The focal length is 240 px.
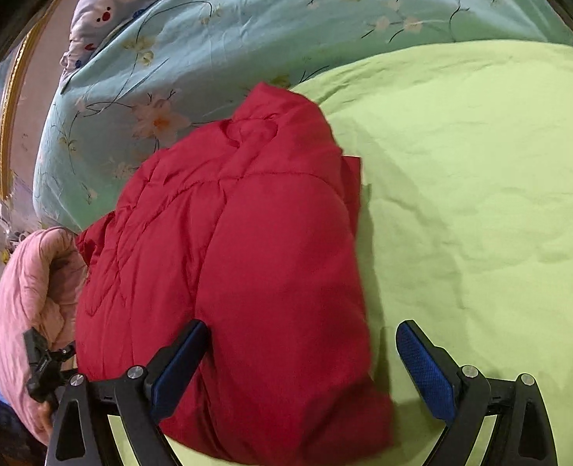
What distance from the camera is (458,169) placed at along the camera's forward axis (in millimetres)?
139

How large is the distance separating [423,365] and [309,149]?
0.433ft

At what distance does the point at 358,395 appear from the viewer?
0.080 metres

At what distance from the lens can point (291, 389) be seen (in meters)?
0.079

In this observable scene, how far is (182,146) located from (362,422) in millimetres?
268

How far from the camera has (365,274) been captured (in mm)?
147

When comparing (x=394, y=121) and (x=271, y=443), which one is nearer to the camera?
(x=271, y=443)

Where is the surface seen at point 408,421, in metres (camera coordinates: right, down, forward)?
(0.062, 0.096, 0.082)

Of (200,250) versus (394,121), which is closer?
(200,250)

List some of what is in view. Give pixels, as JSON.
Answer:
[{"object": "pink sleeve", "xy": [31, 298]}, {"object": "blue floral quilt", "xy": [217, 44]}]

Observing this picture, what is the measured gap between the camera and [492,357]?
7.5cm

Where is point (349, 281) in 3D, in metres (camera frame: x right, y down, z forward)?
(0.028, 0.021, 0.102)

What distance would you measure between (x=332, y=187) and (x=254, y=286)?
0.067 metres

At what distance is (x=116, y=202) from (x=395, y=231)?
1.881ft

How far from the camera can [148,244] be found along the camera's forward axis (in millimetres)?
156

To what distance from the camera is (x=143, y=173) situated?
25.0cm

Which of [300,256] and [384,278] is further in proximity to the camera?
[384,278]

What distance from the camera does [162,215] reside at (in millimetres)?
167
